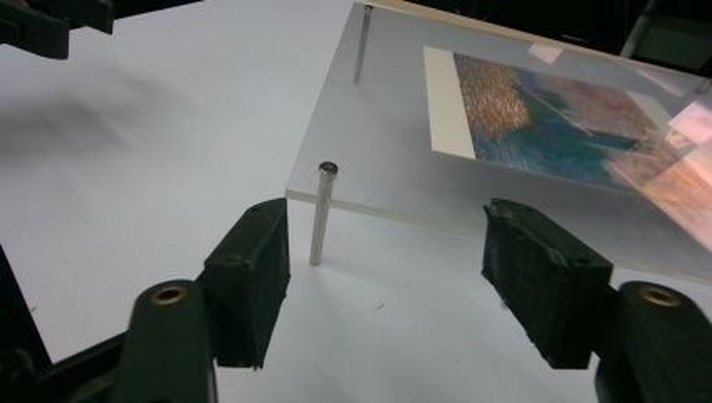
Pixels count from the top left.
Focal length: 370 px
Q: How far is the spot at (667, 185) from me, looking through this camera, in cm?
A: 17.6
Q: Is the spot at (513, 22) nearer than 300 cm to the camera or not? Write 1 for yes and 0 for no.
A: 1
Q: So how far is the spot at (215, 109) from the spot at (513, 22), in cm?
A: 208.0
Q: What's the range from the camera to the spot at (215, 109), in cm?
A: 32.0
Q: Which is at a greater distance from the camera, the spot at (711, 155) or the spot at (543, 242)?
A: spot at (711, 155)
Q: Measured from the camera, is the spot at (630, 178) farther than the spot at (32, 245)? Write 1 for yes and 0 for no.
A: 0
